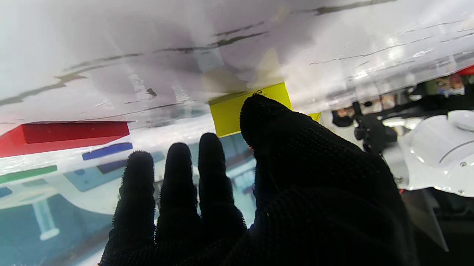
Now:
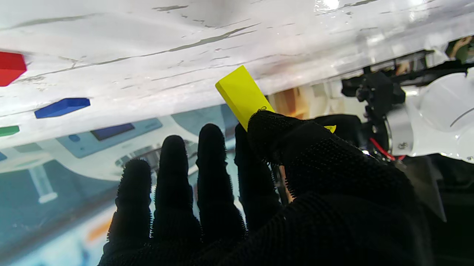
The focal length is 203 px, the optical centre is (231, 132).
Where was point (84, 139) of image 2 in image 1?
[89, 172]
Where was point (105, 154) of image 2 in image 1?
[108, 187]
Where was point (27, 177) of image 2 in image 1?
[30, 212]
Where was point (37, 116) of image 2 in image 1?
[87, 159]
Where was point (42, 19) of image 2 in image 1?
[163, 106]
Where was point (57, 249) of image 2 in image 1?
out of view
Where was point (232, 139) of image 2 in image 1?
[232, 169]
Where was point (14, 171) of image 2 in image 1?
[18, 206]
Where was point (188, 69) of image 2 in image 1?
hidden
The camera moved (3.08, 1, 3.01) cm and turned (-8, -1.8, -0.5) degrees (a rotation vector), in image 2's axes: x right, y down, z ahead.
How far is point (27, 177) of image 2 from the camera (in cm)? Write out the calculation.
Match in image 1: (30, 212)
Lens distortion: small
Without the rotation = (30, 212) rotated by (8, 1.8, 0.5) degrees = (50, 177)
Parallax in x = 50 − 27 = 23 px
Pixels from centre = 50 − 231 = -181 px
Depth = (focal length × move right − pixels from centre × move ahead) ÷ parallax = (203 × 3.08 − (-181) × 3.01) ÷ 23 = (625.24 − (-544.81)) ÷ 23 = 1170.05 ÷ 23 = 50.9 cm
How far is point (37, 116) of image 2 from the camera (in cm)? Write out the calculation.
Match in image 1: (87, 159)
Lens distortion: small
Without the rotation = (87, 159) rotated by (8, 1.8, 0.5) degrees = (97, 129)
Parallax in x = 97 − 37 = 60 px
Pixels from centre = 97 − 231 = -134 px
Depth = (focal length × move right − pixels from centre × move ahead) ÷ parallax = (203 × 3.08 − (-134) × 3.01) ÷ 60 = (625.24 − (-403.34)) ÷ 60 = 1028.58 ÷ 60 = 17.1 cm
